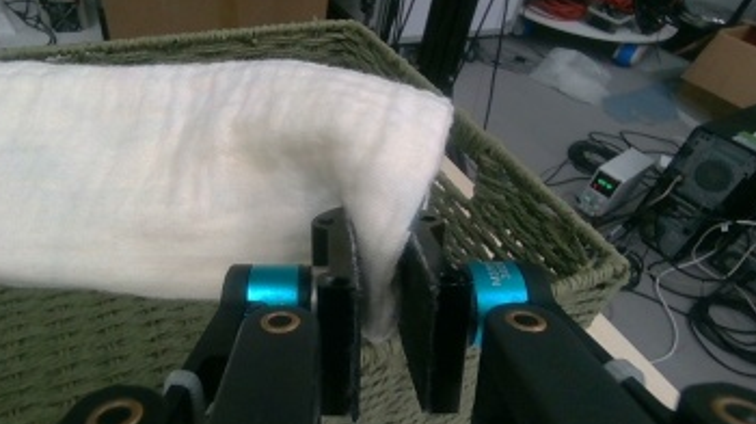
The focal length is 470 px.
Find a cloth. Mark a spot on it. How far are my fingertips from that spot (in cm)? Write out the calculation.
Where the fingertips would meet: pixel (362, 258), depth ≈ 11.2 cm
Cloth: pixel (122, 178), depth ≈ 15.6 cm
Forward = object depth - fingertip depth = 15.6 - 11.2 = 4.4 cm
Right of the fingertips ≈ -7.6 cm
Down from the fingertips ≈ -2.4 cm
Distance = √(forward² + right² + down²) = √(4.4² + (-7.6)² + (-2.4)²) = 9.1 cm
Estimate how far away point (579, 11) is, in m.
2.271
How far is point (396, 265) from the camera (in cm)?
9.7
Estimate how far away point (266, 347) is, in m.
0.061
